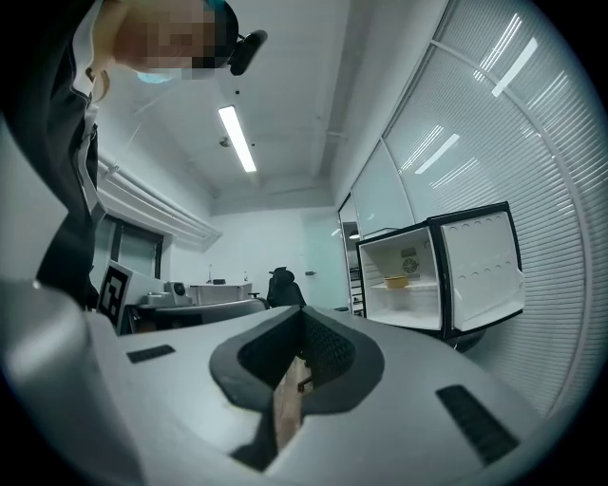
Which is further into the scene, point (204, 137) or point (207, 267)?
1: point (204, 137)
2: point (207, 267)

2

Say which is more distant from the camera: point (301, 302) or point (297, 268).
1: point (301, 302)
2: point (297, 268)

2

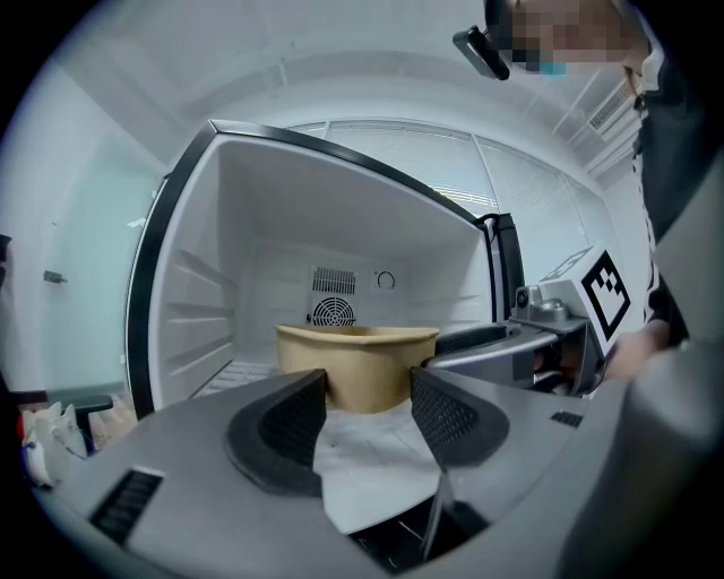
Which is further into the scene, point (343, 257) or point (329, 362)?
1: point (329, 362)
2: point (343, 257)

2

Say which is more distant from the camera: point (464, 219) or point (440, 344).
1: point (464, 219)
2: point (440, 344)

1

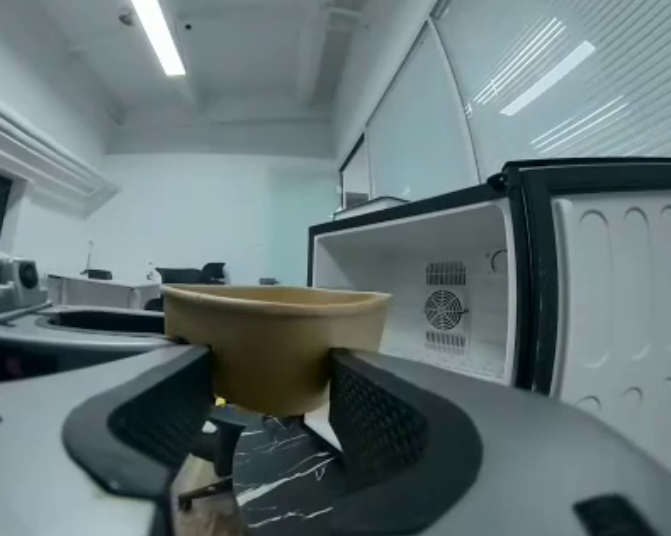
Which is further into the scene, point (131, 297) or point (473, 50)?
1: point (473, 50)
2: point (131, 297)

2

Say which is more distant from the camera: point (391, 39) or point (194, 131).
1: point (194, 131)
2: point (391, 39)

1

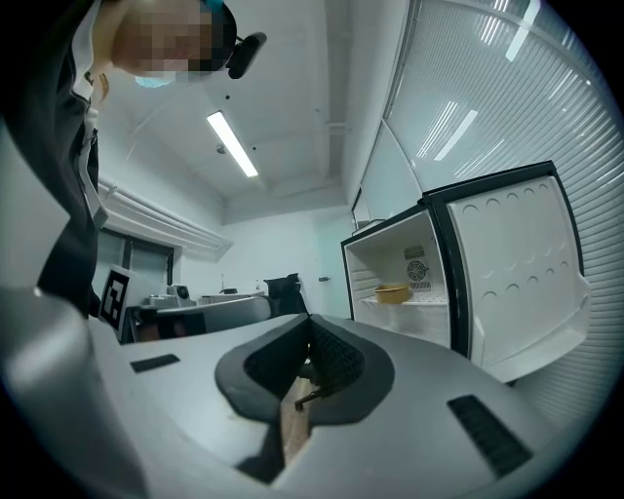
Which is further into the scene, point (277, 121) or point (292, 151)?
1: point (292, 151)
2: point (277, 121)

1

Say which is more distant from the camera: point (239, 314) or point (209, 222).
1: point (239, 314)
2: point (209, 222)

2

